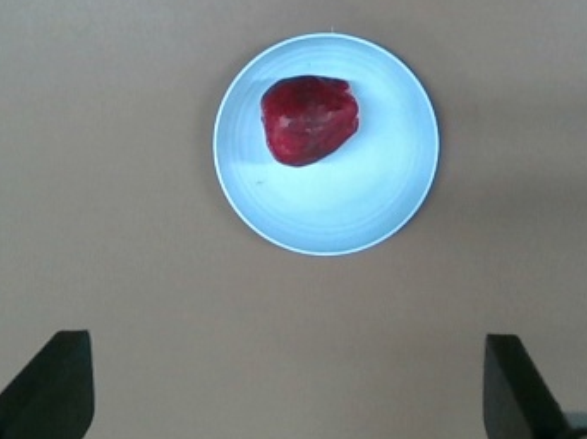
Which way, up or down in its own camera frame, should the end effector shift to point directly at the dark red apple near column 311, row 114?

In my own camera frame, to point at the dark red apple near column 311, row 114 I have to go up.

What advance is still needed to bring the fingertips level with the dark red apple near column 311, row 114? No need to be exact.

For the fingertips to be even with the dark red apple near column 311, row 114, the arm must advance 376 mm.

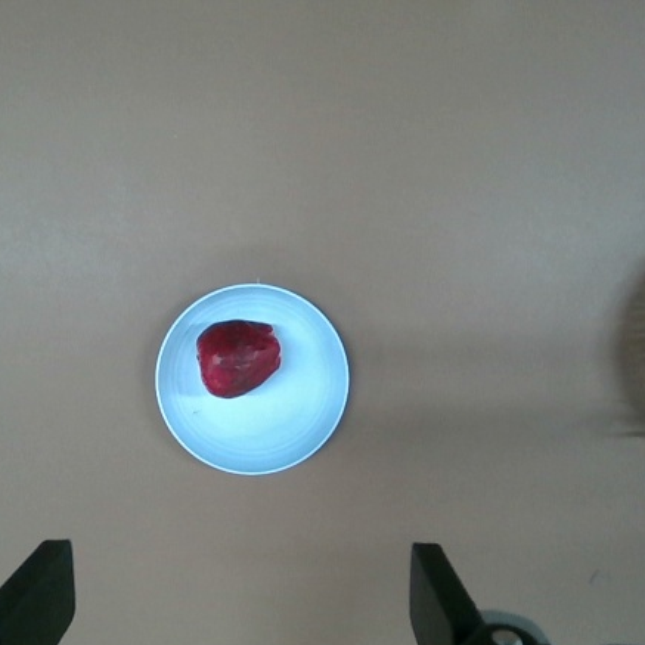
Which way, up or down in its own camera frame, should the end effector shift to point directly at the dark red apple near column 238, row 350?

In my own camera frame, to point at the dark red apple near column 238, row 350 I have to go up.

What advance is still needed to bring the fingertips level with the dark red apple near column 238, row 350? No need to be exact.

For the fingertips to be even with the dark red apple near column 238, row 350, the arm must advance 377 mm.

